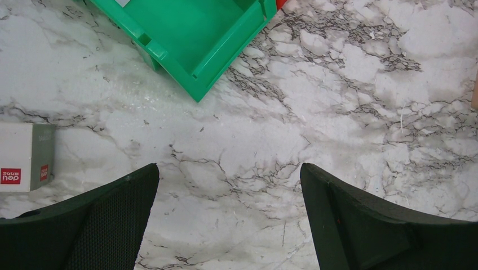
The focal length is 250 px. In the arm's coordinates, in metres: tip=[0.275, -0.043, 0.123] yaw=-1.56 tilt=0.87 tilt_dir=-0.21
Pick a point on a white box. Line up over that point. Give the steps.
White box: at (27, 139)
Where the gripper would land: (205, 151)
Offset right in the image ≈ -0.143 m
Offset up in the image ≈ 0.016 m
Image right, in the arm's axes = (cos(yaw), sin(yaw)) = (cos(-1.56), sin(-1.56)) = (0.011, -1.000)
Image up, in the arm's axes = (-sin(yaw), cos(yaw)) = (1.000, 0.011)
Move = offset right · image right + offset up · image up = -0.143 · (0.011, -1.000) + 0.016 · (1.000, 0.011) = (0.014, 0.143) m
New position = tip + move = (0.275, -0.043) + (0.014, 0.143) = (0.289, 0.100) m
Length of the move = √(0.014² + 0.143²) = 0.144 m
Lined up before the move (within 0.02 m)? 0.144 ≥ 0.02, so no
